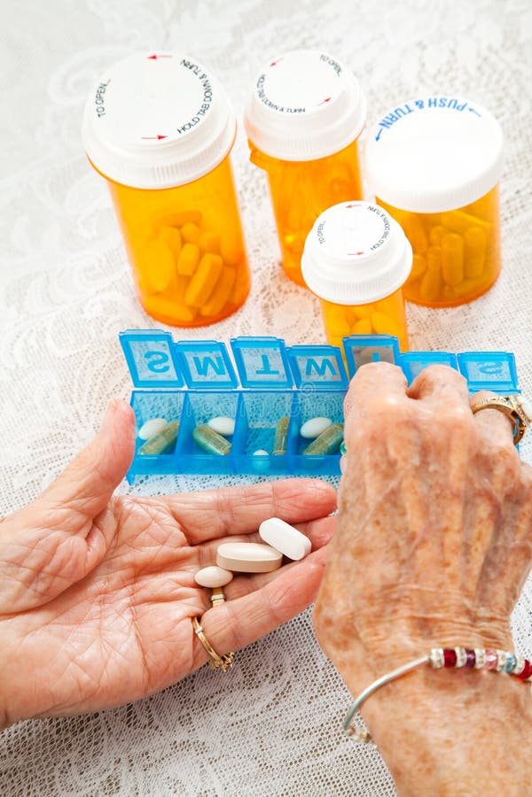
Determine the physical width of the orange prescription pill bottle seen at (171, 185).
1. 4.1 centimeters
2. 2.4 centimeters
1
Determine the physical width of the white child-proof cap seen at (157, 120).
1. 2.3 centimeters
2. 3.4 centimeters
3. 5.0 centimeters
3
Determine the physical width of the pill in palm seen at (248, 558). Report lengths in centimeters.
0.9 centimeters
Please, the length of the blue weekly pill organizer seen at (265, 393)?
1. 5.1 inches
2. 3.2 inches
1
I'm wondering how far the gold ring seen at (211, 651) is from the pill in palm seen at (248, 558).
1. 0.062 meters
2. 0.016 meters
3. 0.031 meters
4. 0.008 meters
3
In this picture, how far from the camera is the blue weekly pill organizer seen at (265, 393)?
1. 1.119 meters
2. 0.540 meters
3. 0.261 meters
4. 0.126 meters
2
